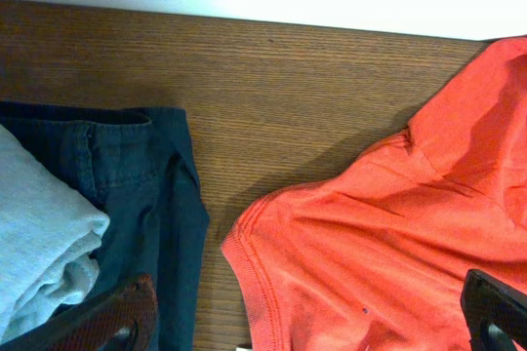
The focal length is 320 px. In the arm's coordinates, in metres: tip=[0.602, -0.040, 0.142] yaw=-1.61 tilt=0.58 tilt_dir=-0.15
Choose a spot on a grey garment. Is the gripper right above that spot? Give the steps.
Grey garment: at (53, 225)
Going straight down, the gripper lands at: (296, 244)
Offset right in the image ≈ -0.123 m
Offset up in the image ≈ 0.015 m
Image right, in the arm's axes = (cos(yaw), sin(yaw)) = (cos(-1.61), sin(-1.61)) = (-0.039, -0.999)
Image up, in the arm's axes = (-sin(yaw), cos(yaw)) = (0.999, -0.039)
Move = offset right * image right + offset up * image up = -0.123 * (-0.039, -0.999) + 0.015 * (0.999, -0.039) = (0.020, 0.122) m
New position = tip + move = (0.602, -0.040) + (0.020, 0.122) = (0.622, 0.082) m
Distance to move = sqrt(0.020^2 + 0.122^2) = 0.124 m
Lined up (within 0.02 m)? 0.124 >= 0.02, so no
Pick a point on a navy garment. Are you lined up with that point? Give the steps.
Navy garment: at (118, 152)
Going straight down, the gripper lands at: (296, 244)
Offset right in the image ≈ -0.108 m
Offset up in the image ≈ 0.058 m
Image right, in the arm's axes = (cos(yaw), sin(yaw)) = (cos(-1.61), sin(-1.61)) = (-0.039, -0.999)
Image up, in the arm's axes = (-sin(yaw), cos(yaw)) = (0.999, -0.039)
Move = offset right * image right + offset up * image up = -0.108 * (-0.039, -0.999) + 0.058 * (0.999, -0.039) = (0.062, 0.106) m
New position = tip + move = (0.602, -0.040) + (0.062, 0.106) = (0.664, 0.066) m
Distance to move = sqrt(0.062^2 + 0.106^2) = 0.123 m
Lined up (within 0.02 m)? 0.123 >= 0.02, so no
